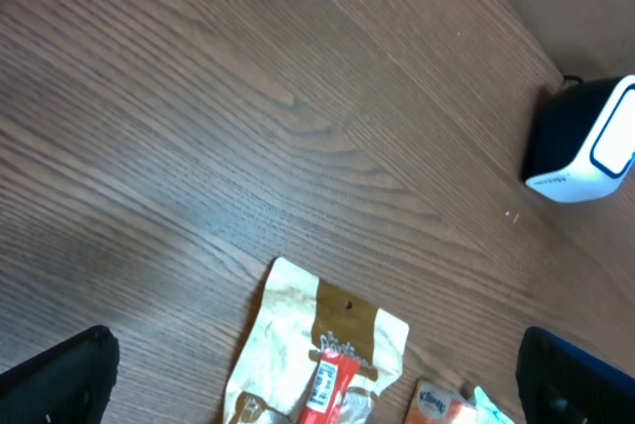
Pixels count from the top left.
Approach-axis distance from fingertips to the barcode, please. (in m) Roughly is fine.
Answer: 0.11 m forward.
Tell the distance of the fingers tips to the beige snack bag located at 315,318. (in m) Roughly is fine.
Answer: I'd put it at 0.20 m.
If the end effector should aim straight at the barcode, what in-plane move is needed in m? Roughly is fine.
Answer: Needs 0.00 m right and 0.17 m down to point at the barcode.
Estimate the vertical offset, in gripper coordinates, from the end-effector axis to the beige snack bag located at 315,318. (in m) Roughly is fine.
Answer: The gripper's vertical error to the beige snack bag located at 315,318, expressed in its own frame, is 0.13 m down.
